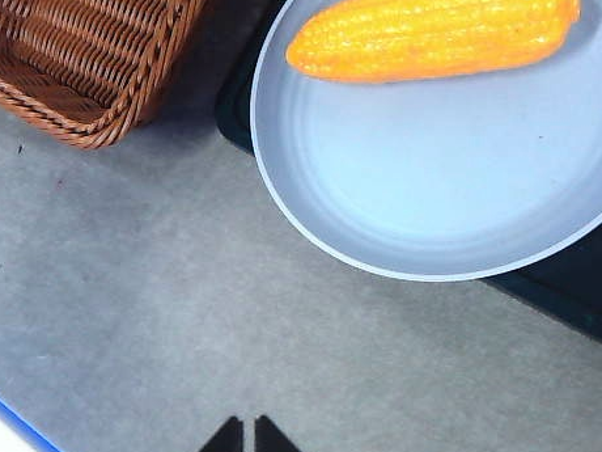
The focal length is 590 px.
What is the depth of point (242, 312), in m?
0.34
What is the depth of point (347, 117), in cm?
33.2
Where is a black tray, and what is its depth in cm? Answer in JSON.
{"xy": [594, 286], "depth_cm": 28.0}
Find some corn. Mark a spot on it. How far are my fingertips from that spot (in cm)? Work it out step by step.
Where the fingertips would meet: pixel (250, 433), depth ≈ 12.3 cm
Corn: pixel (428, 28), depth ≈ 28.4 cm
Ahead = object depth - fingertip depth = 28.4 - 12.3 = 16.1 cm
Right of the fingertips ≈ 8.6 cm
Down from the fingertips ≈ -15.6 cm
Straight-line distance = √(ahead² + right² + down²) = √(16.1² + 8.6² + (-15.6)²) = 24.0 cm
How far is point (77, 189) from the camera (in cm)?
39.8
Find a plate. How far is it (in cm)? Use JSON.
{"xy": [454, 178], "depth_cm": 30.7}
